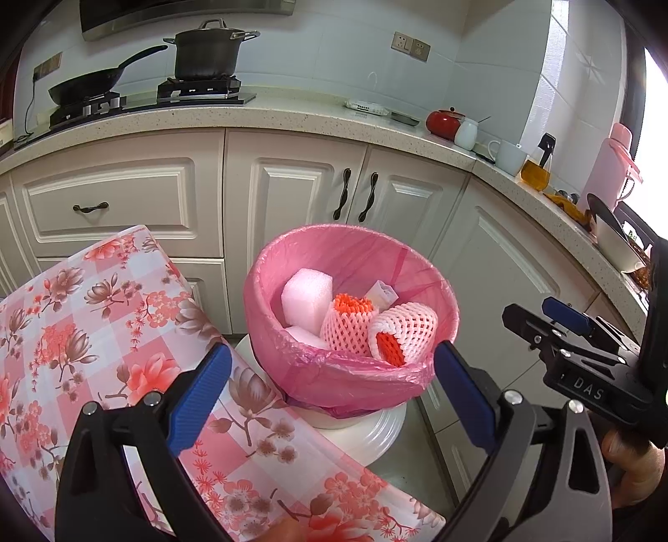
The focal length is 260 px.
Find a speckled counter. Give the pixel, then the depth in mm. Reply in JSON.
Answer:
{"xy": [292, 117], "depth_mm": 398}

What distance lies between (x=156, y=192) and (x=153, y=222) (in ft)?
0.267

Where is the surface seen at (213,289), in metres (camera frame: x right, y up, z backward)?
(-0.335, -0.044, -0.669)

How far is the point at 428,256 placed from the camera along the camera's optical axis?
74.6 cm

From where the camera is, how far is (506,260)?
481 mm

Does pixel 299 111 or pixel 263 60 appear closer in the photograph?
pixel 299 111

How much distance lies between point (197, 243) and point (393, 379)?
21.81 inches

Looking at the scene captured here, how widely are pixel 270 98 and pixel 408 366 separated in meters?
0.926

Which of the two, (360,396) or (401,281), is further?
(401,281)

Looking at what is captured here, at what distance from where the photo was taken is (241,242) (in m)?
0.593

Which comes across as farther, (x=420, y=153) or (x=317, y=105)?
(x=317, y=105)

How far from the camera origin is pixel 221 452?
0.558ft

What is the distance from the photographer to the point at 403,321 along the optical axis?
0.838 ft

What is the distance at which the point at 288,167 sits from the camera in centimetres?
49.8

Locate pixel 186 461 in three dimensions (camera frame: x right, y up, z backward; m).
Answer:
(-0.127, -0.164, -0.152)

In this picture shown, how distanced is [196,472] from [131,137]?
1.852 ft

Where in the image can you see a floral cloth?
(84, 334)

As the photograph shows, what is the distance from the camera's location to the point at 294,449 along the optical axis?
0.628ft

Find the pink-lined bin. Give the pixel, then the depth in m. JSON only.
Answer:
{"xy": [355, 375], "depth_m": 0.187}

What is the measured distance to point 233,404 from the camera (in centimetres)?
21.0
